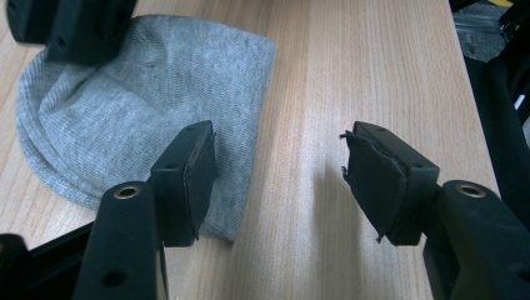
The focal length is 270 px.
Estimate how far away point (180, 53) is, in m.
0.10
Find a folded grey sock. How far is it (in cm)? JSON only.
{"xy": [144, 119], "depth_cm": 9.4}
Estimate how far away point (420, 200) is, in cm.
6.4
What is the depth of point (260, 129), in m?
0.12
